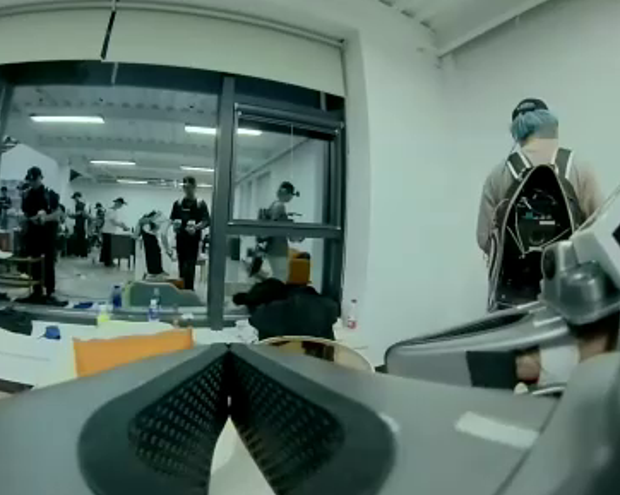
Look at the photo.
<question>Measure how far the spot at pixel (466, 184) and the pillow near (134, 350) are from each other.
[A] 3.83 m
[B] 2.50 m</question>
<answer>B</answer>
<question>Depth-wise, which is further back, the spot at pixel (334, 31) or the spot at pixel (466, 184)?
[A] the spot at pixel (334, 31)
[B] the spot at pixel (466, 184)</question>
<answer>B</answer>
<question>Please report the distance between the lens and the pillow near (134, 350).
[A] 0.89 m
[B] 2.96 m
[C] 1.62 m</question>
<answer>A</answer>
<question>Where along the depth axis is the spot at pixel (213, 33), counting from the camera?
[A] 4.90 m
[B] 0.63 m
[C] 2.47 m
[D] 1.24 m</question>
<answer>D</answer>
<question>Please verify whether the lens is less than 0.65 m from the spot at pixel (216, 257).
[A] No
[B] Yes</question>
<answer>A</answer>
